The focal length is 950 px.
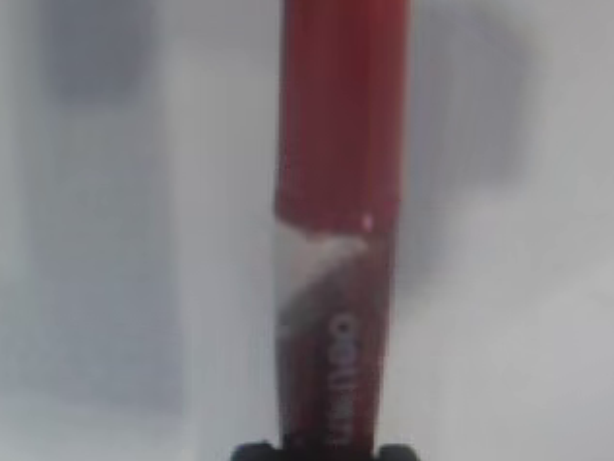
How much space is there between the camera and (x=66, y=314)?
136mm

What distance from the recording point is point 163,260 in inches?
5.33

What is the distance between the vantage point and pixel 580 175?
141 millimetres

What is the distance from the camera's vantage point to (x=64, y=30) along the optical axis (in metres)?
0.124

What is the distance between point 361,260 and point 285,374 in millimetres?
17

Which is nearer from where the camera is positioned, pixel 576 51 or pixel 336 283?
pixel 336 283

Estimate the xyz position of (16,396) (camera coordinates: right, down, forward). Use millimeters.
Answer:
(-42, 24, 138)

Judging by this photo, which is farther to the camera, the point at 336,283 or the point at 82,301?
the point at 82,301

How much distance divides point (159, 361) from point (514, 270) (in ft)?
0.181

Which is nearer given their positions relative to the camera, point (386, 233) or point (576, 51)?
point (386, 233)

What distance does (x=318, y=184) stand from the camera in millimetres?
101

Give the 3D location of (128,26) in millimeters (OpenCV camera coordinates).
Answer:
(-23, -26, 125)

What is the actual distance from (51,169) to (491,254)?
0.212 feet

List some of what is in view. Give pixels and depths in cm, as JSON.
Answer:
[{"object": "red glue pen", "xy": [343, 179], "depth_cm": 10.0}]

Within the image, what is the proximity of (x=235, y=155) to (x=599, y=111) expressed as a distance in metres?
0.053

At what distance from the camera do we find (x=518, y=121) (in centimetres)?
13.7

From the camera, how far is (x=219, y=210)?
0.441 ft

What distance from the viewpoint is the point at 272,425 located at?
0.146 meters
